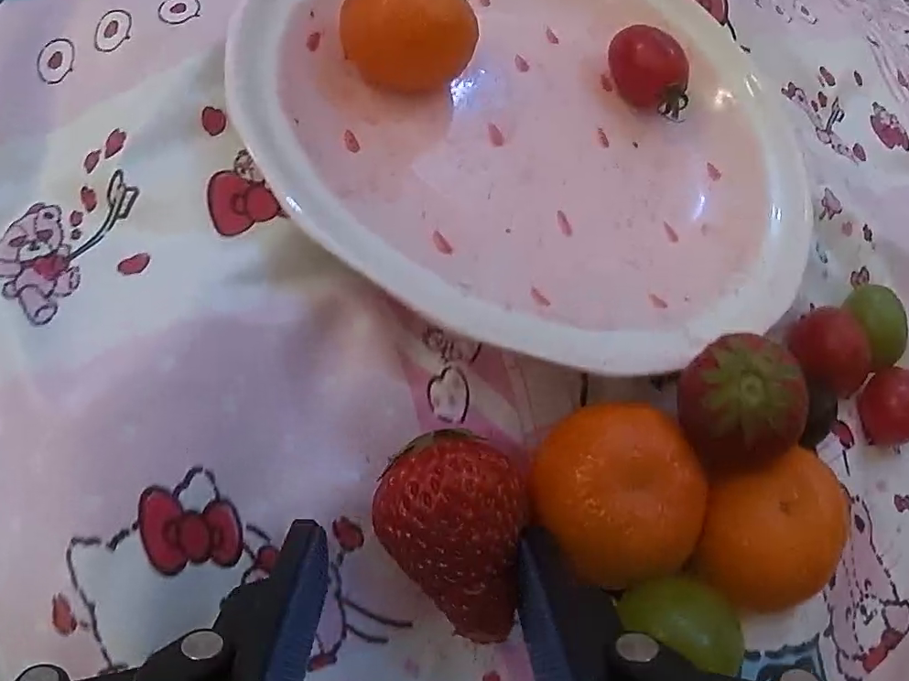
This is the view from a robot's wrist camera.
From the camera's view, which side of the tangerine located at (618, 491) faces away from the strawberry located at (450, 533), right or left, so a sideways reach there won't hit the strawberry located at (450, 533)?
Right
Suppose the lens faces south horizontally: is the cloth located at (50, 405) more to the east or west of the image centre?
East
